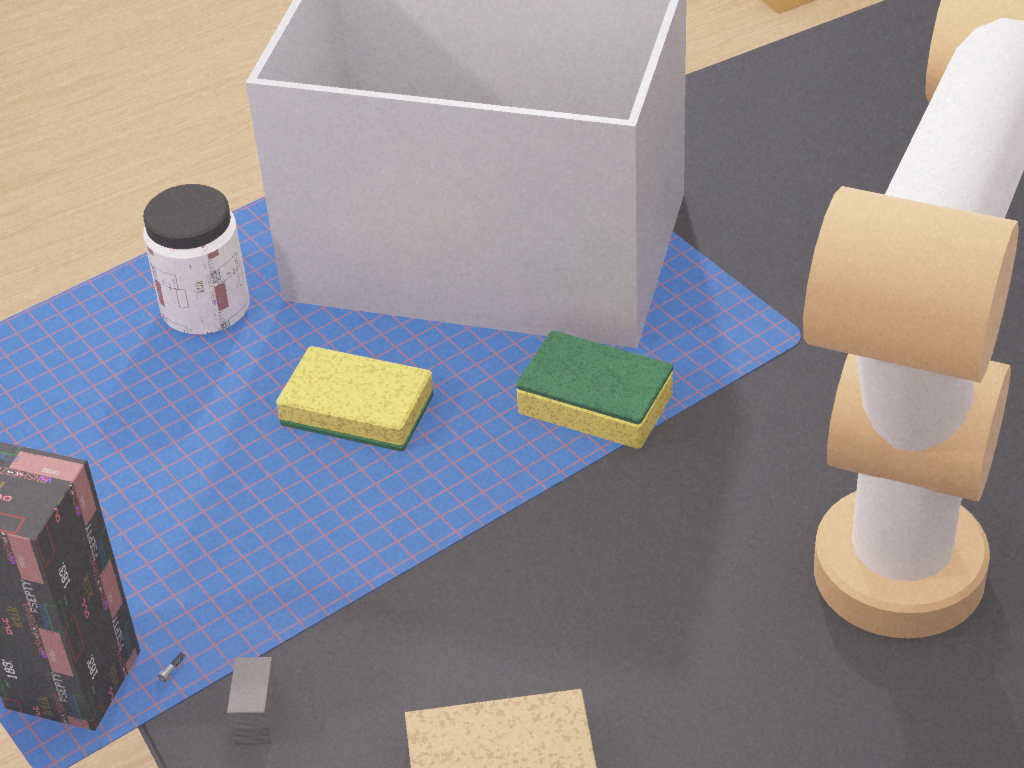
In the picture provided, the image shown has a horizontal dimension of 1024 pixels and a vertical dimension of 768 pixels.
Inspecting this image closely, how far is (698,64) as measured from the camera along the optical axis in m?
3.084

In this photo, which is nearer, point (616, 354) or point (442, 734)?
point (442, 734)

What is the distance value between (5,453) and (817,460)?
23.59 inches

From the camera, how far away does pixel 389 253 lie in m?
1.622

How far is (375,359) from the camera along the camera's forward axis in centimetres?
159.3

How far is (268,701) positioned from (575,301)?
43.0 centimetres

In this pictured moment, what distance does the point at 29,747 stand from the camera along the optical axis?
1.372 meters

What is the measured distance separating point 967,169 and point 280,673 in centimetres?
58.2

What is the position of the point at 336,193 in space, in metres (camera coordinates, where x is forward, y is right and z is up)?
(1.592, -0.137, 0.149)

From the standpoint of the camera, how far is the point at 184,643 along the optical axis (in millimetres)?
1431

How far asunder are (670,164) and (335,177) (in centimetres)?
28.0

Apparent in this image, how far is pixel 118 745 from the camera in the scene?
2.221 meters

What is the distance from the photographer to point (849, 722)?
1.356m

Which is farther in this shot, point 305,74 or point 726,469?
point 305,74

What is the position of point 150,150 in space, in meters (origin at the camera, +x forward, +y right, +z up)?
(2.995, -0.532, 0.344)

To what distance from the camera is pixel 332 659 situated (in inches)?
55.73

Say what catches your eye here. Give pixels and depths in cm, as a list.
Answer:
- box (58, 592): 128.8 cm
- jar (195, 259): 160.1 cm

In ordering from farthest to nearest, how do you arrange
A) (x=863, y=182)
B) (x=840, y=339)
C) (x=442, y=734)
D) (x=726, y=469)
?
(x=863, y=182) > (x=726, y=469) > (x=442, y=734) > (x=840, y=339)
